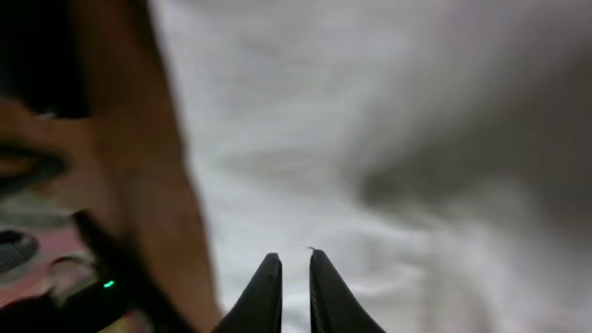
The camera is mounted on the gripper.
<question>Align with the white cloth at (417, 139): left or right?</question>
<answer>right</answer>
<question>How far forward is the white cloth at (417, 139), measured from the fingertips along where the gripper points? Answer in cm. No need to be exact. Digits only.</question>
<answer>4</answer>
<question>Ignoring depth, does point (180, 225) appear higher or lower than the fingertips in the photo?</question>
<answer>higher</answer>
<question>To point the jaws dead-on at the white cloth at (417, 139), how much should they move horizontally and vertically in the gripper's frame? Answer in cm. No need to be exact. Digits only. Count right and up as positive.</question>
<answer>5, 3</answer>
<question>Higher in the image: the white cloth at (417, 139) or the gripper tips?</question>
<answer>the white cloth at (417, 139)</answer>
